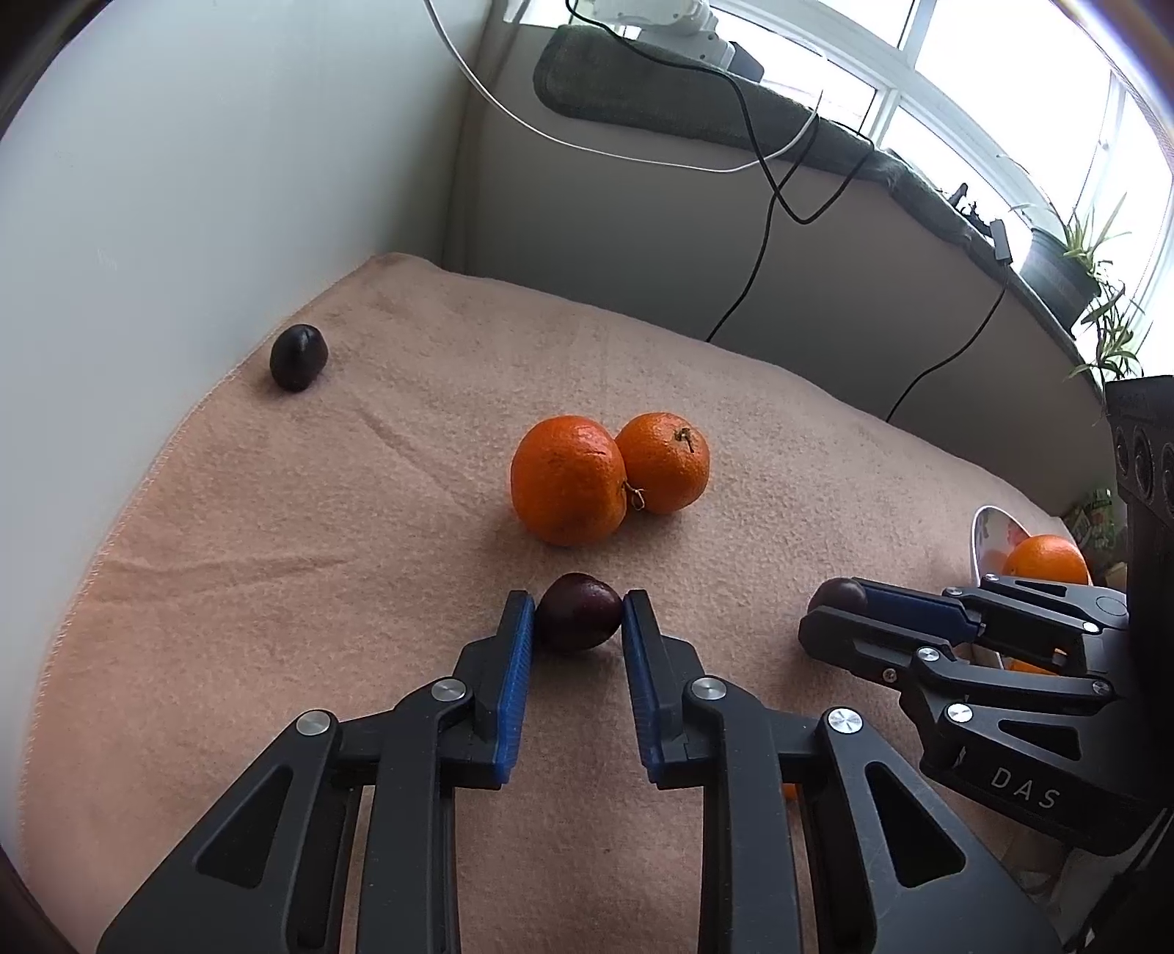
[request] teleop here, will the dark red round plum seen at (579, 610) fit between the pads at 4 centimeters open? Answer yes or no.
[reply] Yes
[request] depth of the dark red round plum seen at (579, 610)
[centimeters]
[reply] 11.3 centimeters
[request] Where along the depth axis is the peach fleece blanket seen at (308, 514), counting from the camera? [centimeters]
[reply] 12.7 centimeters
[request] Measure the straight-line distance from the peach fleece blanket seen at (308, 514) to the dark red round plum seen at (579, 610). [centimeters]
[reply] 9.1 centimeters
